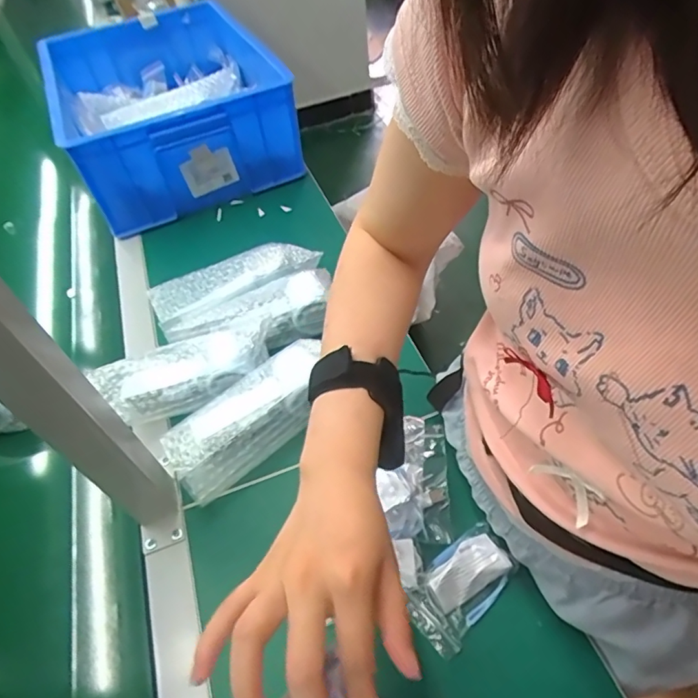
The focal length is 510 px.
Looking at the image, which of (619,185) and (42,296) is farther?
(42,296)

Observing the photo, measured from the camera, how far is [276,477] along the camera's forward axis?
527 mm

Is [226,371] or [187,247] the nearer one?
[226,371]

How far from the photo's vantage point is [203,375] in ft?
1.832

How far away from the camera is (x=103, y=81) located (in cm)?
99.8

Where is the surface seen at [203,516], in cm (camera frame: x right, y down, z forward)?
(-14.6, 16.8, 51.0)

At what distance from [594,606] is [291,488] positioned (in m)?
0.294

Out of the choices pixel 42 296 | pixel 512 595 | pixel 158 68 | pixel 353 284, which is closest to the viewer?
pixel 353 284

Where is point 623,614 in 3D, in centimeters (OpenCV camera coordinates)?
(18.7, 18.2, 34.4)

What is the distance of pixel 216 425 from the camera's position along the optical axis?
1.709 ft

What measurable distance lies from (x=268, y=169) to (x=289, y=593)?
28.53 inches

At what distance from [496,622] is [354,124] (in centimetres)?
247.0

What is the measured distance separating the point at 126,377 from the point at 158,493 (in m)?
0.129

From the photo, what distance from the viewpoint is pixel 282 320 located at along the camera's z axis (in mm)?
610

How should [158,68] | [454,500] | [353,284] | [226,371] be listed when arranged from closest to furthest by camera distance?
[353,284] → [454,500] → [226,371] → [158,68]

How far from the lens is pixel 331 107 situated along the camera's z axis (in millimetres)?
2413

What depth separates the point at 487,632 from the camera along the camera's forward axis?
41.6 centimetres

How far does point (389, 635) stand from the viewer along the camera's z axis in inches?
10.27

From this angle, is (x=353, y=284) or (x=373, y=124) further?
(x=373, y=124)

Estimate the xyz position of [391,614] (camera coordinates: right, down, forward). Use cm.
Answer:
(2.3, 13.9, 26.6)

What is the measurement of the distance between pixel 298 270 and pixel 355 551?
429 mm

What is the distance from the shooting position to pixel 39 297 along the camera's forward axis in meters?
2.208

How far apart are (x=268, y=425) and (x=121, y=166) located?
0.467 meters
